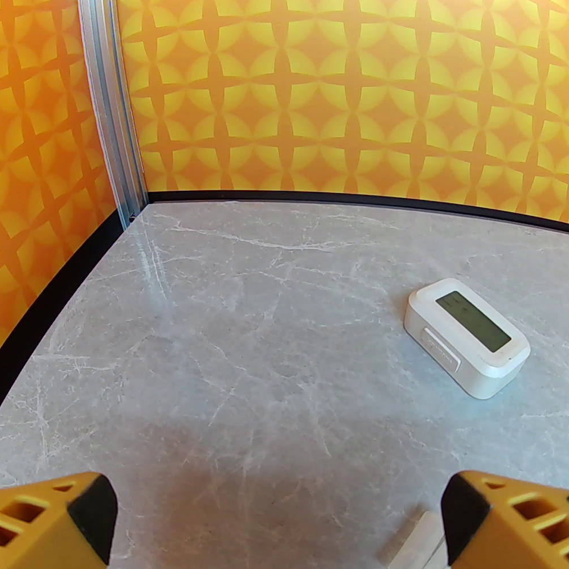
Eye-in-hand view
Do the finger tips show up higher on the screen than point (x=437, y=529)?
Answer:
yes
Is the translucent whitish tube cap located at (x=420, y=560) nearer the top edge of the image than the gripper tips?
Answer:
no
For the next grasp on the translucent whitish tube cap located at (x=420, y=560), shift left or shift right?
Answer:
right
